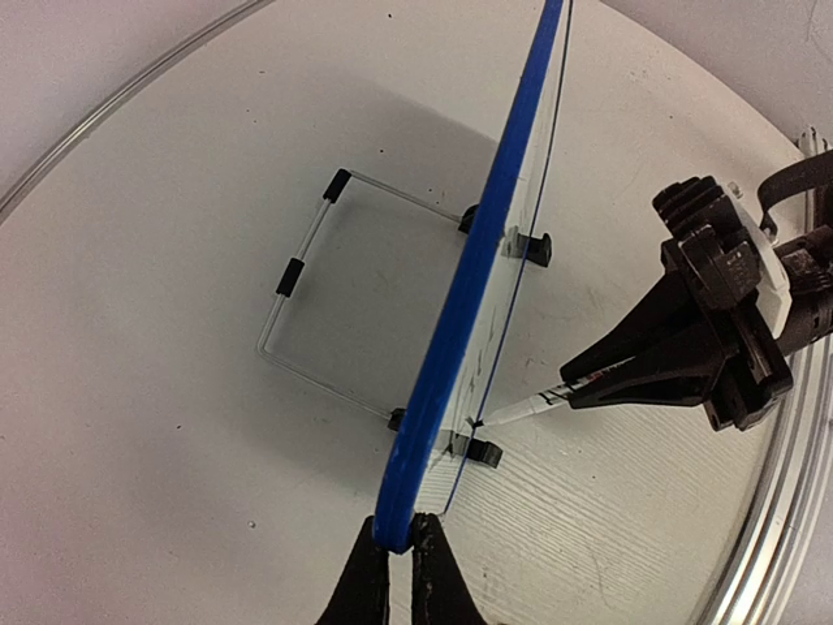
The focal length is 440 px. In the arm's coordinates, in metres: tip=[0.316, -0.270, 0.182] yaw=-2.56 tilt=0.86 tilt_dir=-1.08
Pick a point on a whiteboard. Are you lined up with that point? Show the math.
Whiteboard: pixel (484, 254)
Where the gripper would land, going straight down: (379, 502)
Gap right in the picture ≈ 0.010 m
Gap up in the picture ≈ 0.048 m
Picture right, in the arm's axes = (cos(yaw), sin(yaw)) = (cos(-2.56), sin(-2.56)) = (-0.836, -0.549)
Picture up, in the arm's axes = (-sin(yaw), cos(yaw)) = (0.549, -0.836)
Move = gap right * picture right + gap up * picture up = 0.010 * (-0.836, -0.549) + 0.048 * (0.549, -0.836) = (0.018, -0.046) m
Goal = tip + move = (0.316, -0.270) + (0.018, -0.046) = (0.334, -0.316) m
Distance to move = sqrt(0.018^2 + (-0.046)^2) = 0.049 m
Lined up (within 0.02 m)? 0.049 >= 0.02, so no
